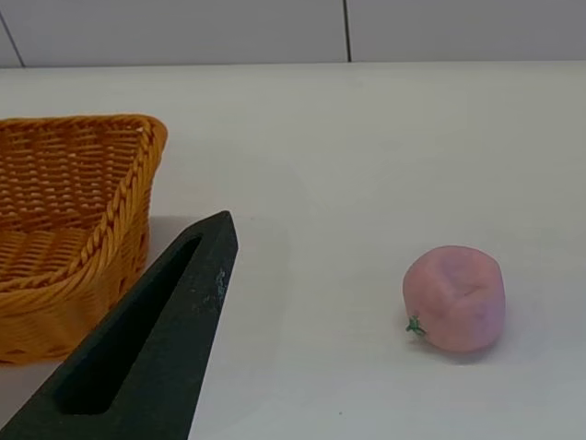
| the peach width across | 63 mm |
